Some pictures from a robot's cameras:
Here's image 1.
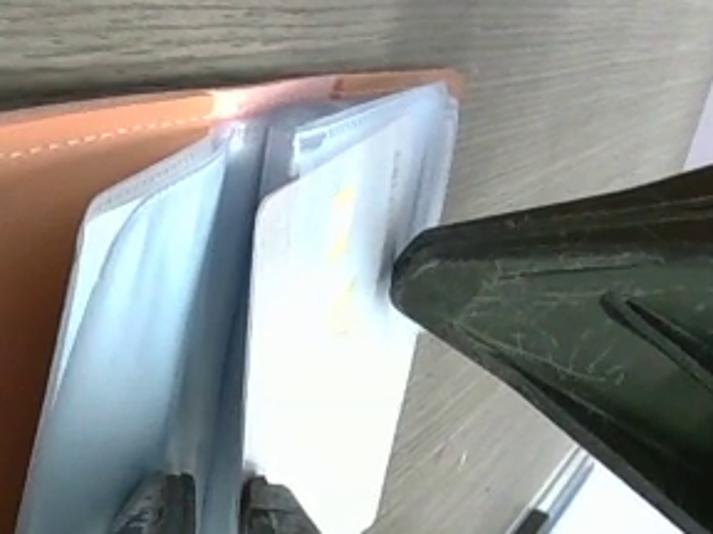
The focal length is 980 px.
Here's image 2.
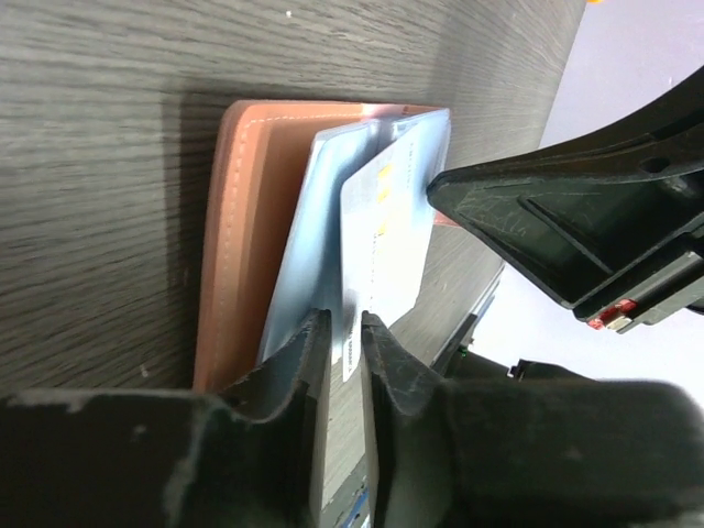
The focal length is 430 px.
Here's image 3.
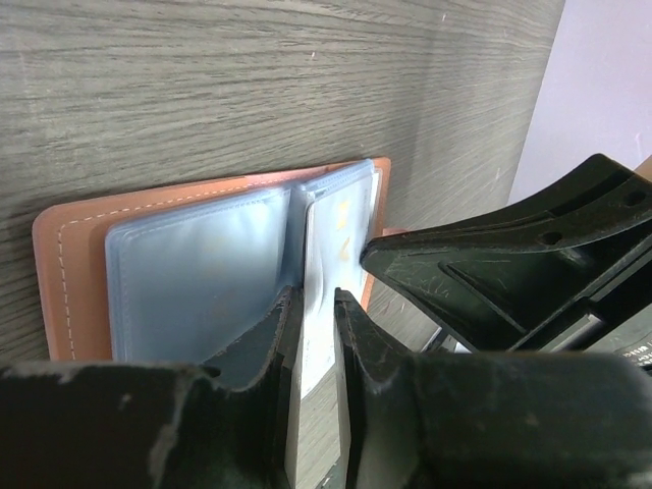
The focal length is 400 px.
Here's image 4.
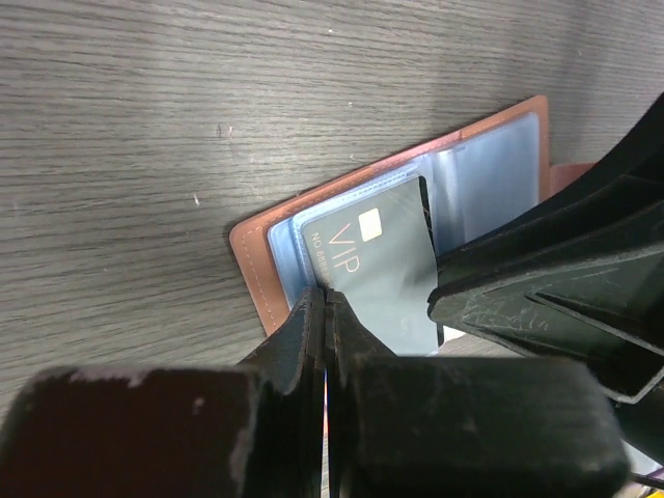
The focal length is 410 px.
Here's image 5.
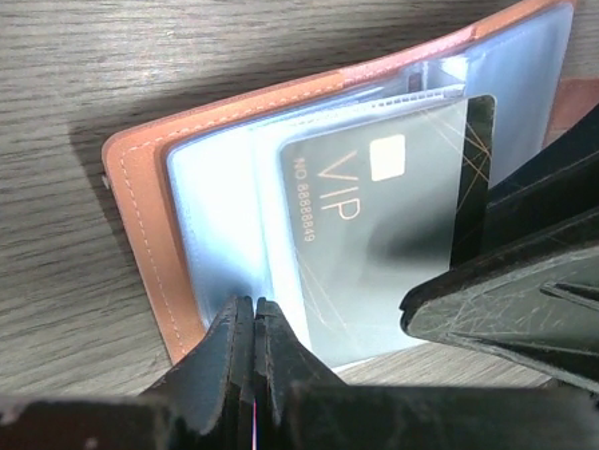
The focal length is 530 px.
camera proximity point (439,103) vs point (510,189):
point (439,103)
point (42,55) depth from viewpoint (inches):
4.1
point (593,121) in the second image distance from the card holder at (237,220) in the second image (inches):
25.3
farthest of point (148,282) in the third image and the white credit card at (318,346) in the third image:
white credit card at (318,346) in the third image
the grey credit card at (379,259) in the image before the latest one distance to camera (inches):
6.3
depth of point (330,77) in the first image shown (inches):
6.2
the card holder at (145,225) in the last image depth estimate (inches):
4.9
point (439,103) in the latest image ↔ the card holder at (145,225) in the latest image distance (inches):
3.0
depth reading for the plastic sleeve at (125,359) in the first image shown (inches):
4.5
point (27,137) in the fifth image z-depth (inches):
4.2
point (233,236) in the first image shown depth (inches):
5.3
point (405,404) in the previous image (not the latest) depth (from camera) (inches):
1.3
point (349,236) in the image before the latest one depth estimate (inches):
5.9
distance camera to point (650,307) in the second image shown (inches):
6.7
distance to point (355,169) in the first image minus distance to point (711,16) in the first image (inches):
-14.3
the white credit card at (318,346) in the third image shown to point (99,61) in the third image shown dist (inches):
5.4
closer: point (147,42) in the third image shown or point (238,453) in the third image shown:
point (238,453) in the third image shown
